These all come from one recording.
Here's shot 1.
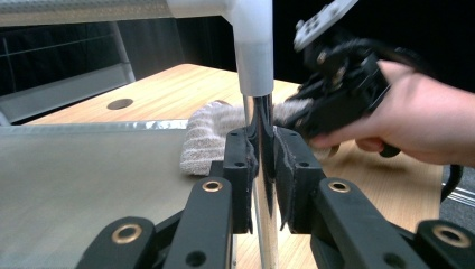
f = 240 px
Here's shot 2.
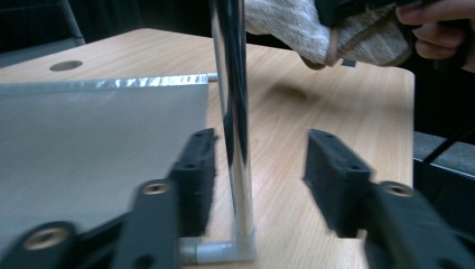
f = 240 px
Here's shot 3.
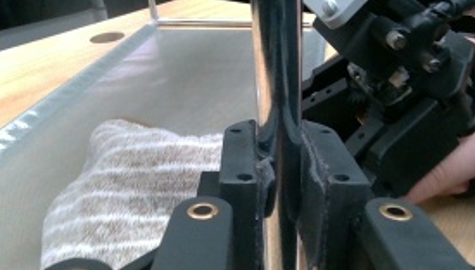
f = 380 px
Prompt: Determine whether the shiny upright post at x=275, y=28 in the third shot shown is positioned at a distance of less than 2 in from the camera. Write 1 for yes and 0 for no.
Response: 0

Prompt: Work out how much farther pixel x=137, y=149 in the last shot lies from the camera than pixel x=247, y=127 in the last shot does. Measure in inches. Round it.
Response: About 4 in.

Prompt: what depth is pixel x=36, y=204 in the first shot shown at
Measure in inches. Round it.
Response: About 11 in.

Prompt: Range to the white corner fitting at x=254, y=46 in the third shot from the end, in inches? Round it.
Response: About 3 in.

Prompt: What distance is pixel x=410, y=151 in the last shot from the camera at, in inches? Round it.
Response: About 6 in.

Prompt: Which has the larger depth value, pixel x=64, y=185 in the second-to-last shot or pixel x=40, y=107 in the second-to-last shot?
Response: Pixel x=40, y=107 in the second-to-last shot.

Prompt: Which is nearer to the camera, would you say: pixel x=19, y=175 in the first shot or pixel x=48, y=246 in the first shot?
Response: Pixel x=48, y=246 in the first shot.

